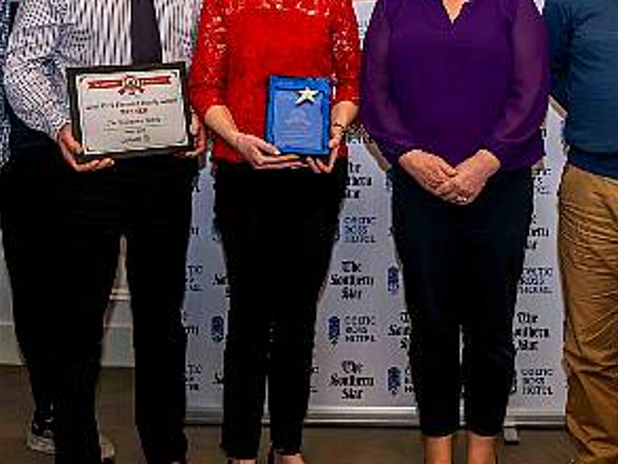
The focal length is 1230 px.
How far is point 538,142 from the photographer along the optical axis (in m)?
3.17

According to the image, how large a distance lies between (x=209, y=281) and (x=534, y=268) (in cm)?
109

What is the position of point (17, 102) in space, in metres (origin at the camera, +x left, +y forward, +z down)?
(0.72, 3.03, -0.32)

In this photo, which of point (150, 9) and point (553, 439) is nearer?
point (150, 9)

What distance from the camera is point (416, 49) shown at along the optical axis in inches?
122

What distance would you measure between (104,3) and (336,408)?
5.66 feet

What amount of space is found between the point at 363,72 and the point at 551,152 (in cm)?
115

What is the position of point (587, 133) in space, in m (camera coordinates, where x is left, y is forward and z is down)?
(-0.74, 3.23, -0.26)

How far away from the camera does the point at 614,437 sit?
343 cm

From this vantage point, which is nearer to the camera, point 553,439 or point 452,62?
point 452,62

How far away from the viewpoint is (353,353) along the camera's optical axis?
415 centimetres

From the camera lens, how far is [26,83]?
9.89 feet

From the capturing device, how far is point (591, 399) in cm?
339

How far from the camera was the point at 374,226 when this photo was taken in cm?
413

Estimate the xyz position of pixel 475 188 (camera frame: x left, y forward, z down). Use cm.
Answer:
(-42, 306, -11)

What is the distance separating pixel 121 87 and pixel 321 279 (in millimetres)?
715

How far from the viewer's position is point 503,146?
10.1 feet

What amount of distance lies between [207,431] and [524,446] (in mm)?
1040

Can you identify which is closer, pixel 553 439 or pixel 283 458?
pixel 283 458

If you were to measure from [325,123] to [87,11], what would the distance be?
25.7 inches

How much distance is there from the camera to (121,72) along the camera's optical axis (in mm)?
3006
